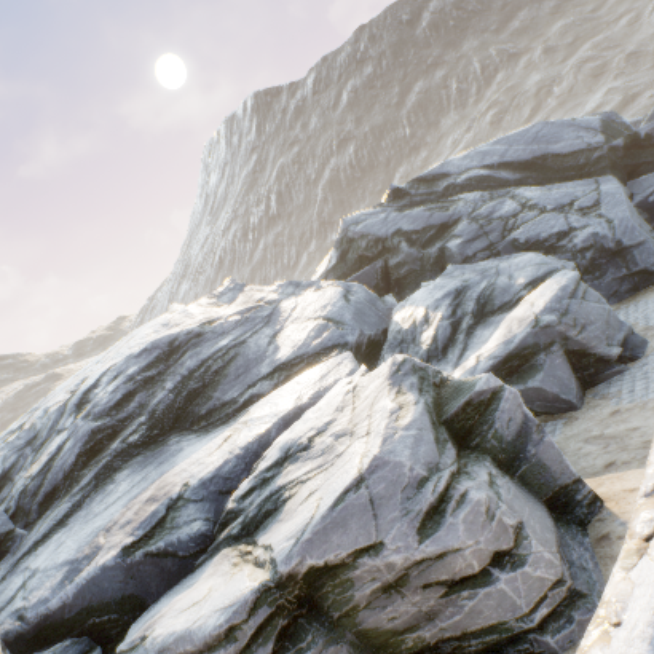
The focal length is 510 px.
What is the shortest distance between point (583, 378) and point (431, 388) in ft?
18.3

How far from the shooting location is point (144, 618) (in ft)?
27.1

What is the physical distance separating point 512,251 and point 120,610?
646 inches

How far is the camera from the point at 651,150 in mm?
21491

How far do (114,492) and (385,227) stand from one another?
15608 millimetres

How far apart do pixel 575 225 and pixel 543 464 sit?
12506mm

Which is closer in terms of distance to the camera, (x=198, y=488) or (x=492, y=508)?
(x=492, y=508)

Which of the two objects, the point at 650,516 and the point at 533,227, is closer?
the point at 650,516

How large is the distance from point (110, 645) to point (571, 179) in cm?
2246

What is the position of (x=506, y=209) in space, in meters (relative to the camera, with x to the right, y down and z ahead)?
(6.82, -4.37, 20.65)

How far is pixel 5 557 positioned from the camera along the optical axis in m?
12.1

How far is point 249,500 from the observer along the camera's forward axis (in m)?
8.82

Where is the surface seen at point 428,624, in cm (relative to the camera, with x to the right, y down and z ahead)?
(126, 374, 611)

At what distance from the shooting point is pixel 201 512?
954cm

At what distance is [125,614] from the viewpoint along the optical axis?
890cm

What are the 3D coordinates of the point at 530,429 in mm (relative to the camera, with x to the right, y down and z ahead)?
(3264, 1699, 8310)

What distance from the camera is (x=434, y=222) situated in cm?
2167

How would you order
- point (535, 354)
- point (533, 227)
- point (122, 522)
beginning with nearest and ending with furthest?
point (122, 522), point (535, 354), point (533, 227)

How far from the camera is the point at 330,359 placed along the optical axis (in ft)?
44.3

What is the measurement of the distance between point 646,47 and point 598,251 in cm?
5537

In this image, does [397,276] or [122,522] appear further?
[397,276]

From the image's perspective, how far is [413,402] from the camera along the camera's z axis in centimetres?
775

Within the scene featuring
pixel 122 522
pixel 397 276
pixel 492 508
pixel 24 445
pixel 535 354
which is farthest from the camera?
pixel 397 276
